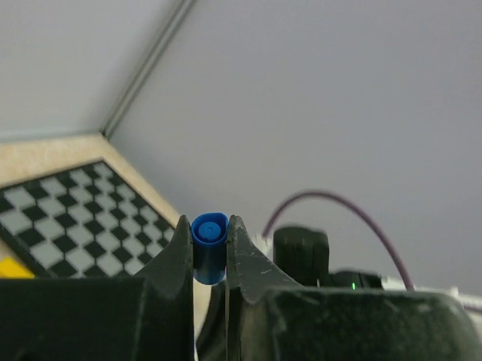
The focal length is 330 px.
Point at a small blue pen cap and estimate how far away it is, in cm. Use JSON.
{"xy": [209, 244], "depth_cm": 12.1}
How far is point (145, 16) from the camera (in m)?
0.73
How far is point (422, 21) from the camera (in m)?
0.62
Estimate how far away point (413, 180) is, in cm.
67.6
